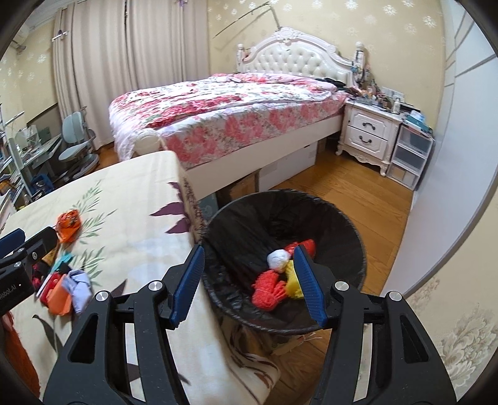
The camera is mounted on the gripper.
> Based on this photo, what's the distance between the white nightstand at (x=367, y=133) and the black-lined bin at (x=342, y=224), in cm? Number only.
150.1
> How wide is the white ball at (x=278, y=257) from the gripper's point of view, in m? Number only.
0.039
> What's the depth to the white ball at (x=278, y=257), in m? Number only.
0.349
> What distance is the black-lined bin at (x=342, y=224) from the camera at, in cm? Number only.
32.8
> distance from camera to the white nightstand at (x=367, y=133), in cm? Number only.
138.1
